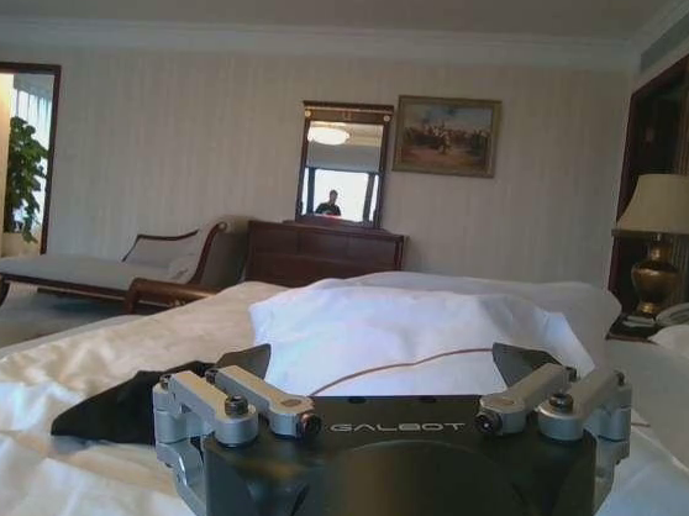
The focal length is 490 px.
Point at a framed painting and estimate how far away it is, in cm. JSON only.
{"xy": [446, 136], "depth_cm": 379.7}
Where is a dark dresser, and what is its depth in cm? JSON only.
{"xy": [293, 254], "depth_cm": 354.6}
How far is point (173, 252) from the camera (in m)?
4.005
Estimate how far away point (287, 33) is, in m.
3.970
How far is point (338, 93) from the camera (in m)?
3.922
